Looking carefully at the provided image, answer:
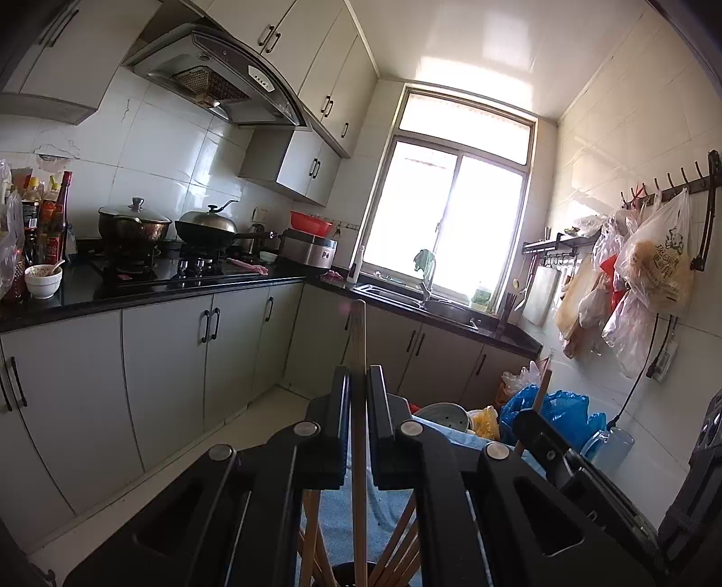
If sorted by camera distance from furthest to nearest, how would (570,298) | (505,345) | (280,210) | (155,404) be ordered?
(280,210) → (505,345) → (570,298) → (155,404)

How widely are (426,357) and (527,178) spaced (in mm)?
1623

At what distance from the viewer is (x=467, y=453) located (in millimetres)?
69

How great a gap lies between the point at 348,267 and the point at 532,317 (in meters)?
1.36

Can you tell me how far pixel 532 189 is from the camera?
65.72 inches

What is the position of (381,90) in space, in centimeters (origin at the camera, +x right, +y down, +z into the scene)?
(20.0, -180.9, 185.8)

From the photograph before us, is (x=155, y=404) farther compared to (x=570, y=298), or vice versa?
(x=570, y=298)

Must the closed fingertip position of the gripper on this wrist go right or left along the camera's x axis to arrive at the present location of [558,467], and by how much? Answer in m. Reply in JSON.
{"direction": "right", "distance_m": 0.088}

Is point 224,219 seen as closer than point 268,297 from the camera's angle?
Yes

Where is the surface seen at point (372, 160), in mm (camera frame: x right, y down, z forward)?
(105, -1110, 1971)

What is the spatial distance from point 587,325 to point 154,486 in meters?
1.79

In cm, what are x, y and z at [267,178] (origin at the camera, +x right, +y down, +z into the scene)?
(-51.6, -70.1, 140.0)

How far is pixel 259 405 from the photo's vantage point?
4.855 feet

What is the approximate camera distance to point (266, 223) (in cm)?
189.1

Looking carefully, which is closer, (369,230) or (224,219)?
(224,219)

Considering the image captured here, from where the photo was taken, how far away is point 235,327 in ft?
3.62

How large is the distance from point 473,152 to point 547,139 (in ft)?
2.23

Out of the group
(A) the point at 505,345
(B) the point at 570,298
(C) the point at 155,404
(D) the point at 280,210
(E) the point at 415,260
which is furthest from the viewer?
(D) the point at 280,210

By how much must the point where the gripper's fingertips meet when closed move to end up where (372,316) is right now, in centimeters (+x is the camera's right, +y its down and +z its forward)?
(8.0, 4.4, 140.4)

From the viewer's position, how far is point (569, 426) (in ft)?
1.93

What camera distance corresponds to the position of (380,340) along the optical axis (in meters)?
1.54

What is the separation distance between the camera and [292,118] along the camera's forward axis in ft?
3.43

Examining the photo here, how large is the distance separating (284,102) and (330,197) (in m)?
1.15

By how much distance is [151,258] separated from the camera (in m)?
0.76

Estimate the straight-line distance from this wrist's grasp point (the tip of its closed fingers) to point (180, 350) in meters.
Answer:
0.92

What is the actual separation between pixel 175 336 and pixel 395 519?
2.712 ft

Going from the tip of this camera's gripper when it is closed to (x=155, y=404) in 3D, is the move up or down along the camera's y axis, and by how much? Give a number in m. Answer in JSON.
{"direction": "down", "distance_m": 0.319}
